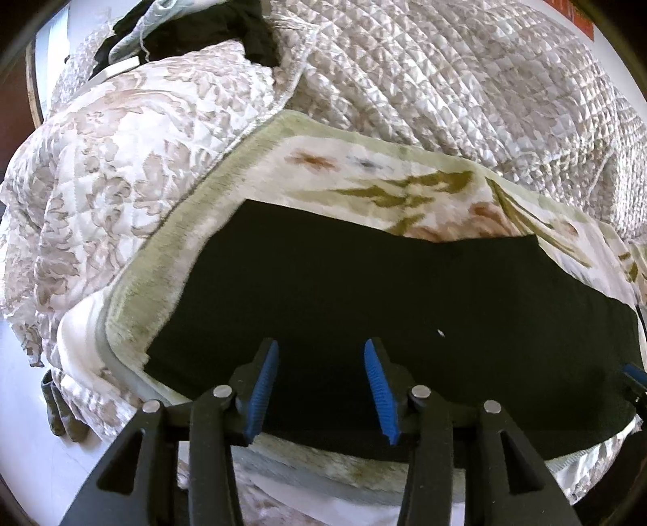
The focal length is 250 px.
Does the camera see point [245, 145] from a shorter distance than the black pants at [387, 307]? Write 1 for yes and 0 for no.
=> 0
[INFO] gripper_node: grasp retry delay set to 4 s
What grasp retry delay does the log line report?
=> 4 s
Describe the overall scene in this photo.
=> A dark piece of cloth lies spread on a pale blanket with a floral pattern, with shiny quilted covers around it. Black gripper fingers with blue pads reach in from the bottom, and a pair of shoes sits on the light floor at the left.
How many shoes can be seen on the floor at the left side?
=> Two
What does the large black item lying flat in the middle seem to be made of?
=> Fabric
